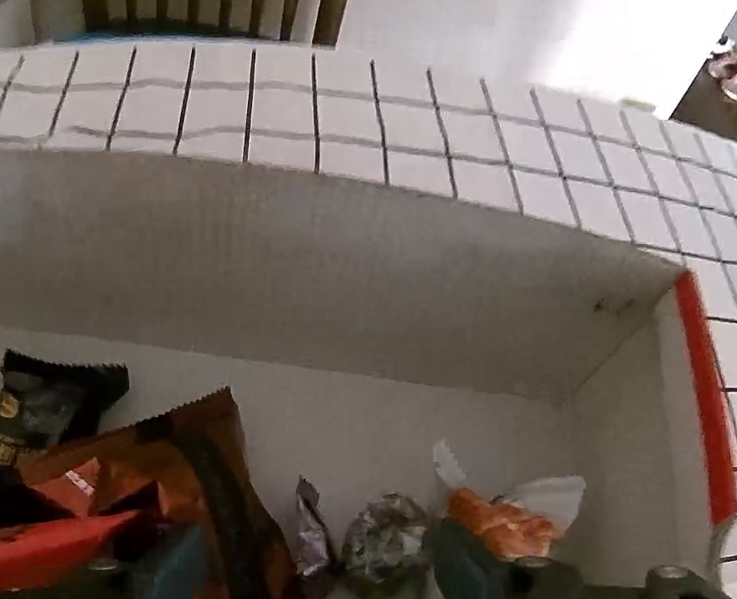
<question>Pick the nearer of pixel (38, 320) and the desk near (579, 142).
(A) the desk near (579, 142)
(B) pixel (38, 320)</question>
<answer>B</answer>
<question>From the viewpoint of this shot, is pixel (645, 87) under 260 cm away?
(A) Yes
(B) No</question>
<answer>A</answer>
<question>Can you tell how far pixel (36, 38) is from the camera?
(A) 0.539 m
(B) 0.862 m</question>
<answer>B</answer>
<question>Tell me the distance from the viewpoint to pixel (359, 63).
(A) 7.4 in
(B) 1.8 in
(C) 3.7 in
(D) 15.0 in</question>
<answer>D</answer>
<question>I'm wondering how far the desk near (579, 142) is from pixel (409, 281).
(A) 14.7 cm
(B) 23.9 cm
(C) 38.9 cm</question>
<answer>B</answer>
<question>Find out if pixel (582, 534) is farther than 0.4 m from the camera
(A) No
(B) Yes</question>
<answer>A</answer>
